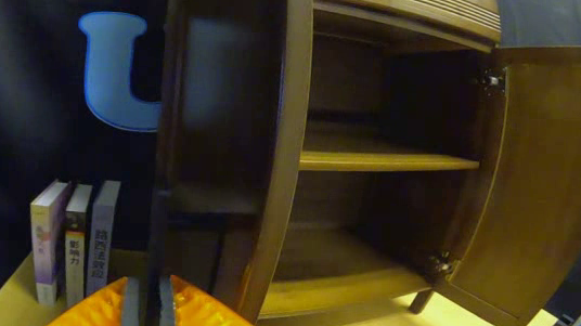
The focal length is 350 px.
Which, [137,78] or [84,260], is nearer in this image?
[84,260]

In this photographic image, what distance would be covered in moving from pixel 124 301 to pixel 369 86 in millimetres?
820

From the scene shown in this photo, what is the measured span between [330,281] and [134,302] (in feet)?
2.007

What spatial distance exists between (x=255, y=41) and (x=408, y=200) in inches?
29.00

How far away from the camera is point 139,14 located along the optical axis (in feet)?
2.128

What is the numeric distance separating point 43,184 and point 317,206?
0.686m

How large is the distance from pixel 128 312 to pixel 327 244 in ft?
2.521

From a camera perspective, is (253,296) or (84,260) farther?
(84,260)

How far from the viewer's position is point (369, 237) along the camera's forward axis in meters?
0.896

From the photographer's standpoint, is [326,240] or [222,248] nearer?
[222,248]

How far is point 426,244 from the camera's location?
695mm

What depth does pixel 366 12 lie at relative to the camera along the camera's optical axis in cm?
42.2

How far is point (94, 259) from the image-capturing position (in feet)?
1.623

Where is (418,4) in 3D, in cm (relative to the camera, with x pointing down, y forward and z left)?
(-23.7, 44.0, -21.2)

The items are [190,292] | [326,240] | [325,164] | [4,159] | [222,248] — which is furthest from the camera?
[326,240]

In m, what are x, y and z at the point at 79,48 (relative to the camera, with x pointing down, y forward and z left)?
(-0.287, 0.613, 0.448)

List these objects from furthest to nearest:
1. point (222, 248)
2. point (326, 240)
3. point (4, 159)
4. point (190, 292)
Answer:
point (326, 240) → point (4, 159) → point (222, 248) → point (190, 292)

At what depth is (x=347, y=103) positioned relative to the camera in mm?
823

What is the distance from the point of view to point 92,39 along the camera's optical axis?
61.7 cm

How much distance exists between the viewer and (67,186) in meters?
0.543

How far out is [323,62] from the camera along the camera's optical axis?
77.5 cm

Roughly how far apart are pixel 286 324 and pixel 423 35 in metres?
0.610

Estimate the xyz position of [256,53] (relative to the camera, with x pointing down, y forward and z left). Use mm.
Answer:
(-48, 131, 12)
